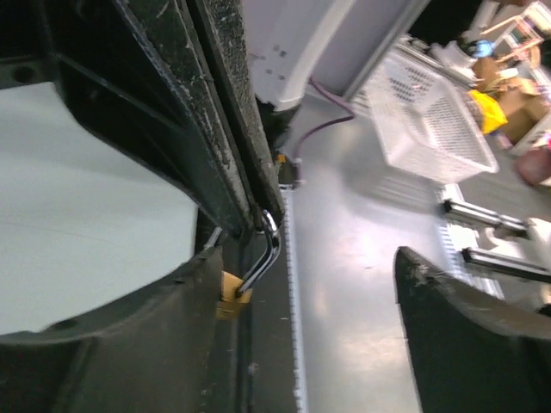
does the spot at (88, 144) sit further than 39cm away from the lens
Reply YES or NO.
YES
